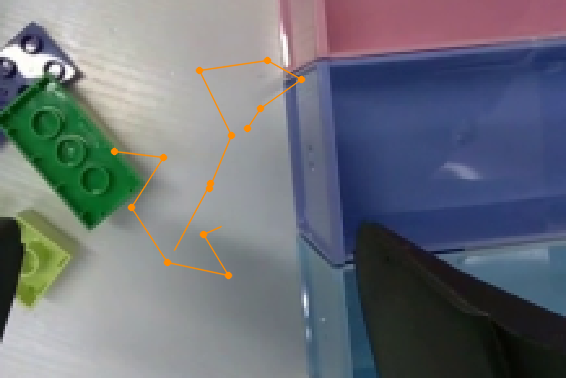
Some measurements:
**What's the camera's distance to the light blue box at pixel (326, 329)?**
24.0 cm

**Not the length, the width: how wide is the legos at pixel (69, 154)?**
3.2 cm

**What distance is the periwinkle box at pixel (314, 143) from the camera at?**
22.5 cm

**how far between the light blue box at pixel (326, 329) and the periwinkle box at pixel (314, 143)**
7.8 cm

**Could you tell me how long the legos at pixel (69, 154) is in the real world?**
6.3 cm

